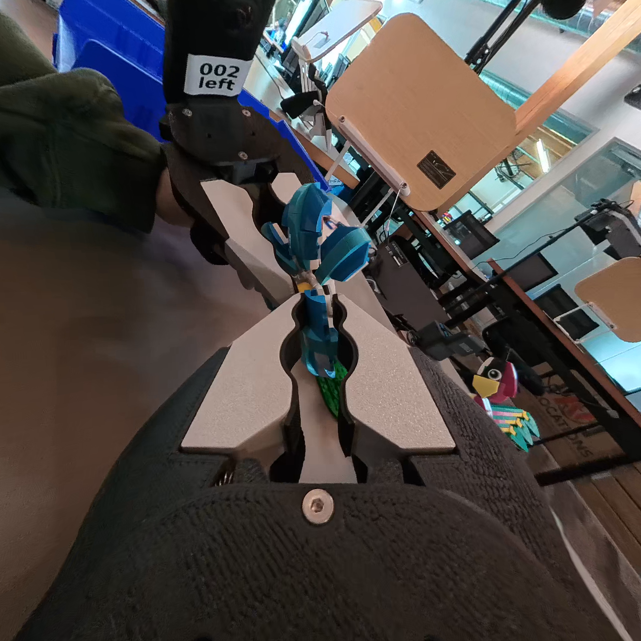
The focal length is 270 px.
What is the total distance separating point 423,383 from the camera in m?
0.081

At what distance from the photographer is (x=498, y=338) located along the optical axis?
211.8 centimetres

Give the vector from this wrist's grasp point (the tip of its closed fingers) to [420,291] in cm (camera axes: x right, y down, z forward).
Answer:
(23.0, -5.2, 46.3)

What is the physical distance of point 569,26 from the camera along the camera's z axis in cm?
257.2

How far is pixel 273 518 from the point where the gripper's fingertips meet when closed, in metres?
0.116

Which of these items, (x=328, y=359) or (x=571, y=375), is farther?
(x=571, y=375)

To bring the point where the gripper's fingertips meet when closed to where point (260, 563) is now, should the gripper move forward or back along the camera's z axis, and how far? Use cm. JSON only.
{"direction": "back", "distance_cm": 11.0}

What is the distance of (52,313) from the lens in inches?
6.72

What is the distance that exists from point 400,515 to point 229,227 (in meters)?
0.155

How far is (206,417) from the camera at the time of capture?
7.2 centimetres

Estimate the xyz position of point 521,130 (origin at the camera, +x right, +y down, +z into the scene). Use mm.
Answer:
(1722, -1634, 2306)

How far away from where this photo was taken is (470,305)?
6.500 ft

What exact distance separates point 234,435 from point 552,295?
2.759 metres

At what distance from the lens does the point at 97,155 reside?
196 millimetres

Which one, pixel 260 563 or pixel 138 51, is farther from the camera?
pixel 138 51

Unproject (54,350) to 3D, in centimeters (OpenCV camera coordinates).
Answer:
(-15.8, 1.8, 16.0)

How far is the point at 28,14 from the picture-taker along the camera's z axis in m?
0.355

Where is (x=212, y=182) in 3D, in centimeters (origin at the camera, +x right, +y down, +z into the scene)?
(-6.5, -8.4, 16.3)

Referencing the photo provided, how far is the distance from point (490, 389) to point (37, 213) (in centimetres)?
37.1

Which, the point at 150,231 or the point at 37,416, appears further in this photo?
the point at 150,231

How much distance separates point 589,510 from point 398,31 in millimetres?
4127

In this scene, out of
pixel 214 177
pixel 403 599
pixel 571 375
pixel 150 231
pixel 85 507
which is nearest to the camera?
pixel 403 599

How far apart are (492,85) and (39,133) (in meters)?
5.677

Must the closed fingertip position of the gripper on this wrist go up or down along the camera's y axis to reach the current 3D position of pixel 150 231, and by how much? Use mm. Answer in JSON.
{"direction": "up", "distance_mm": 68}

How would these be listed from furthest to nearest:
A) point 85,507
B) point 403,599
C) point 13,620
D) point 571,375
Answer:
point 571,375
point 85,507
point 13,620
point 403,599

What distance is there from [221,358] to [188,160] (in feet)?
0.458

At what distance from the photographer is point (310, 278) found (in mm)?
162
